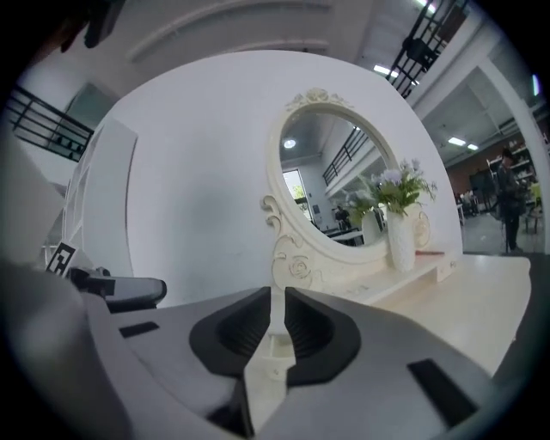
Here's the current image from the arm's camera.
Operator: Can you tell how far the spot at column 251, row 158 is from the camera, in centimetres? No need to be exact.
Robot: It's 45 cm away.
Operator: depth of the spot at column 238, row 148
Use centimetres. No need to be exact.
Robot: The spot at column 238, row 148 sits about 45 cm away.
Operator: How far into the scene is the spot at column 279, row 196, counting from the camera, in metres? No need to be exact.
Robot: The depth is 0.37 m.
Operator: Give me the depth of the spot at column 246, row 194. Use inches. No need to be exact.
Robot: Looks like 17 in.
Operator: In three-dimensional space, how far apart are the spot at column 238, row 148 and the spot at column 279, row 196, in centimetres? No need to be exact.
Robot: Approximately 28 cm.
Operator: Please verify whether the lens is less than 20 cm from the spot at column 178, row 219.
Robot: No
